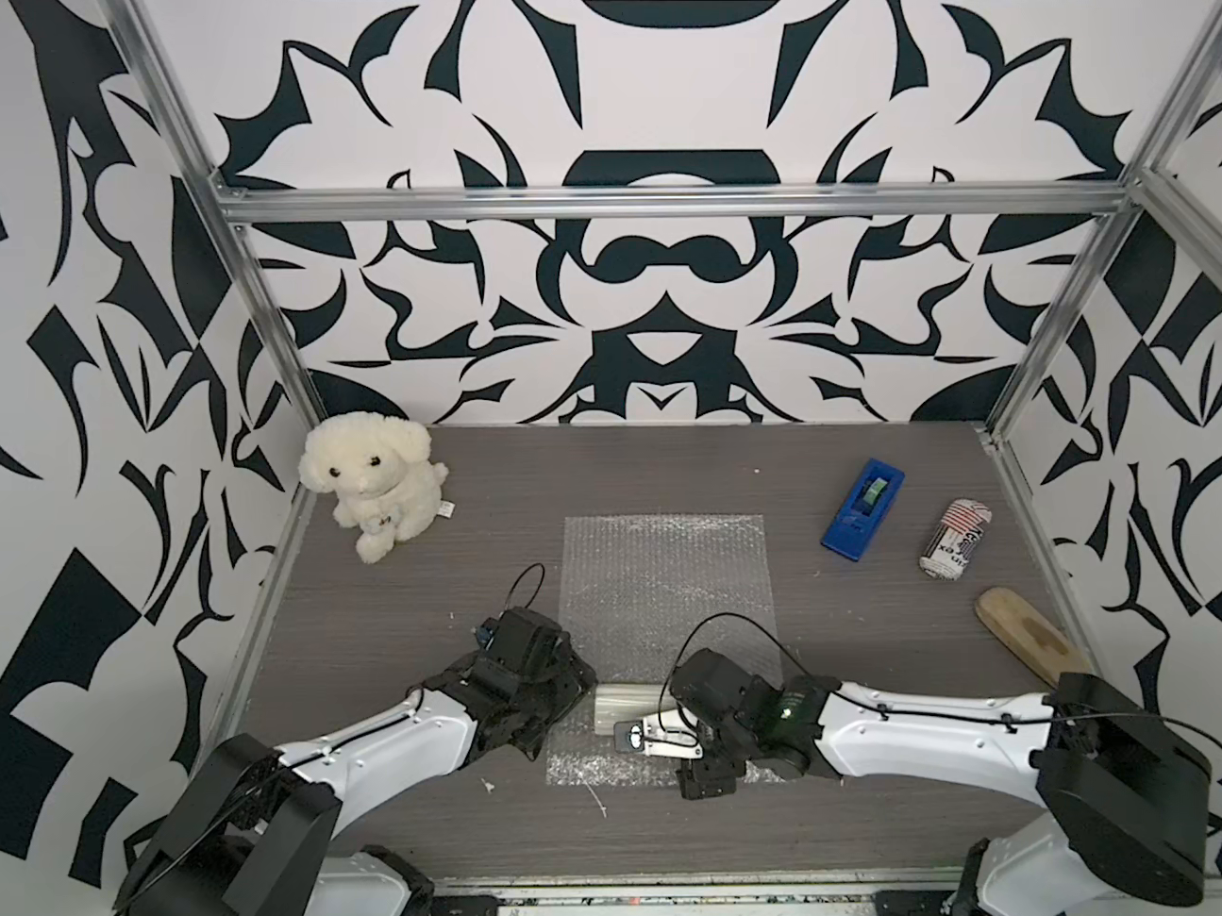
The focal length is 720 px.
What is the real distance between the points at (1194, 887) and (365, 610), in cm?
94.9
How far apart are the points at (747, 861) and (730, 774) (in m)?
0.12
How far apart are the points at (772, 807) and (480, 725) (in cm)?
40.7
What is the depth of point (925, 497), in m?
1.11
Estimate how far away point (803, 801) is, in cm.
85.9
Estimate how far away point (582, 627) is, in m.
0.98
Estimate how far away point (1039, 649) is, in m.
0.93
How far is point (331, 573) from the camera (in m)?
1.07
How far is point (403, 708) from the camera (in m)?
0.59
